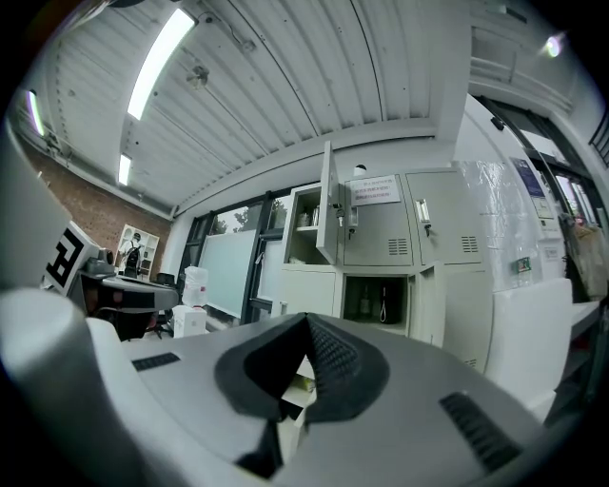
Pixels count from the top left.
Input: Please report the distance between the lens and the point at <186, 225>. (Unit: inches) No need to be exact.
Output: roughly 123 inches
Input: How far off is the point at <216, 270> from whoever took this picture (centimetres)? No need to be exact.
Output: roughly 221 centimetres
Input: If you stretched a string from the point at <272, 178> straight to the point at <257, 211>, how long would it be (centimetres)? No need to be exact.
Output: roughly 58 centimetres
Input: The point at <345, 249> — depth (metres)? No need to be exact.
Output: roughly 0.58 metres
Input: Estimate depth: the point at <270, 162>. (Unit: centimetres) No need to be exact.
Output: roughly 171 centimetres
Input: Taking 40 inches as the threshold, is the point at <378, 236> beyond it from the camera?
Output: nope
